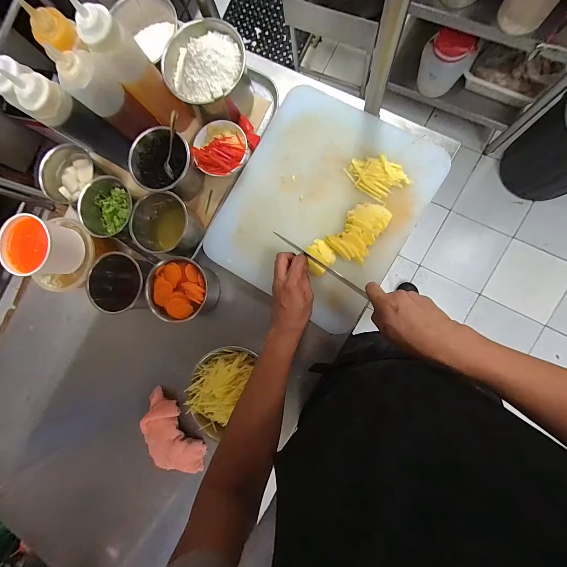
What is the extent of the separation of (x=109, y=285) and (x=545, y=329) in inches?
69.61

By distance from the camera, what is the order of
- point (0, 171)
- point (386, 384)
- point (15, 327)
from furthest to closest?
1. point (0, 171)
2. point (15, 327)
3. point (386, 384)

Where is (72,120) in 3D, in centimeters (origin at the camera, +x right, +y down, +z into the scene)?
(-35.8, -27.7, 46.3)

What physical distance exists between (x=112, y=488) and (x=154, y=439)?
50.2 cm

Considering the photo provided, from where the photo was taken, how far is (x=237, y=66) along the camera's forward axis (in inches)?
19.69

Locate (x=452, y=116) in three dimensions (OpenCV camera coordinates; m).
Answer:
(0.801, -0.793, 1.289)

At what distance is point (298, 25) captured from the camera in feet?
4.476

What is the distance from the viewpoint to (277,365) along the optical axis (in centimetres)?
44.2

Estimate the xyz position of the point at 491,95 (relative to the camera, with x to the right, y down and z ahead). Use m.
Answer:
(0.857, -0.776, 1.122)

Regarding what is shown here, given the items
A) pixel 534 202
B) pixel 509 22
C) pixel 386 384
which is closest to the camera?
pixel 386 384

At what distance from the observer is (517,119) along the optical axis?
44.06 inches

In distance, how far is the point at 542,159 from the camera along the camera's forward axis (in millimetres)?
1161

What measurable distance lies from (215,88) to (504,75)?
118.8 centimetres

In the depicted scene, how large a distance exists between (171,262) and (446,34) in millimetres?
1242

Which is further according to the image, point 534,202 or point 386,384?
point 534,202

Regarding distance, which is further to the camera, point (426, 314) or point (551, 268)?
point (551, 268)

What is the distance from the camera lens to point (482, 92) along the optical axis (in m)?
1.136

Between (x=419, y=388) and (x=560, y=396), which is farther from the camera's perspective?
(x=419, y=388)

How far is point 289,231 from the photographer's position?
53.4 centimetres

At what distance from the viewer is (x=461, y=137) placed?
1.331 meters

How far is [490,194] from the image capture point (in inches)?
54.05

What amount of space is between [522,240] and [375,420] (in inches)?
56.67

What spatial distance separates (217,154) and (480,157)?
141.1cm
